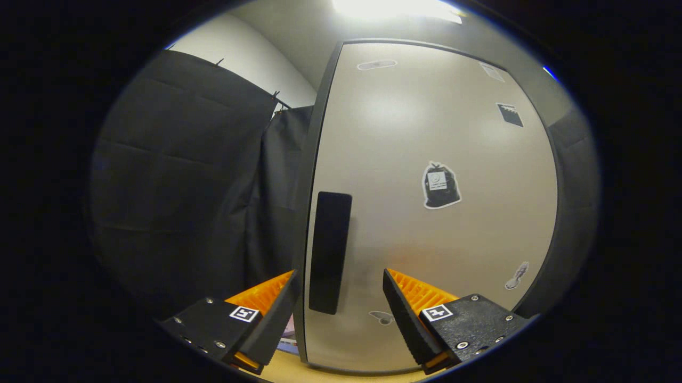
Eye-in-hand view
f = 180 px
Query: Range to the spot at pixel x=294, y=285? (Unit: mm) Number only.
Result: 120
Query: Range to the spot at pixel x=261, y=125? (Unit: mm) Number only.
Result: 956
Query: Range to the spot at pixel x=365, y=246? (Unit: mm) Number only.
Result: 166
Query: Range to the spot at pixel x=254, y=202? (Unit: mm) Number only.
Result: 895
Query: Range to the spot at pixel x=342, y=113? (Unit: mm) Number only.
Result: 187
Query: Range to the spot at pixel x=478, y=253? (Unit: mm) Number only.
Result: 128
